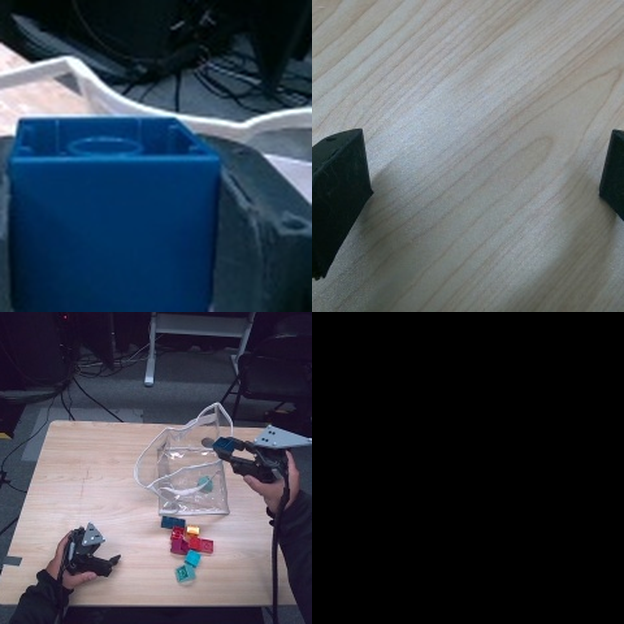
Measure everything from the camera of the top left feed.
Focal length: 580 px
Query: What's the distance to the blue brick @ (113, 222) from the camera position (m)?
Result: 0.090 meters or so.
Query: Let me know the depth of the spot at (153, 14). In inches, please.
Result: I'd say 65.0 inches.
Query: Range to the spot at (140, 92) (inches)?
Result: That's 74.0 inches.
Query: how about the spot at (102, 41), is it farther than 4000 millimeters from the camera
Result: no
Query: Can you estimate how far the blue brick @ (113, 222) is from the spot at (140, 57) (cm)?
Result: Around 167.7 centimeters, point to point.
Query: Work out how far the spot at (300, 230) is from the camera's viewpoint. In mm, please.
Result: Estimated at 75 millimeters.
